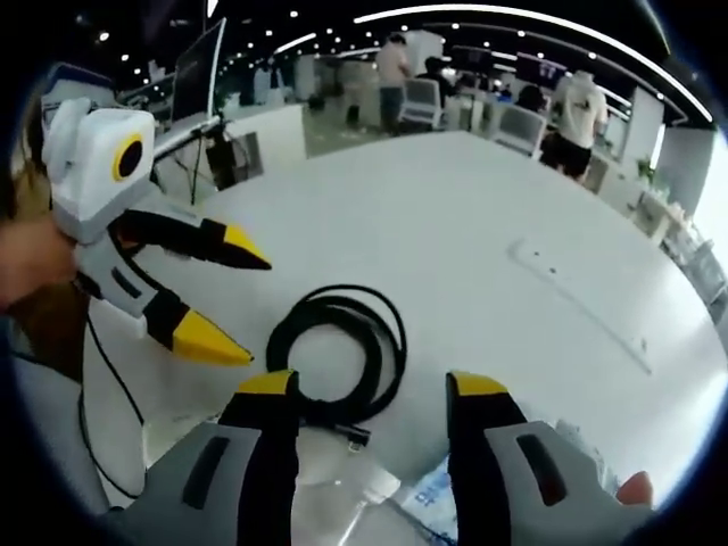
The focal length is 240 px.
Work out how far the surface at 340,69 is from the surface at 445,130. 2.586 meters
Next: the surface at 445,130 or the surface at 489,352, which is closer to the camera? the surface at 489,352
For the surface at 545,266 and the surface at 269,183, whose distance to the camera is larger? the surface at 269,183
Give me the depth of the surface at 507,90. 2.015 meters
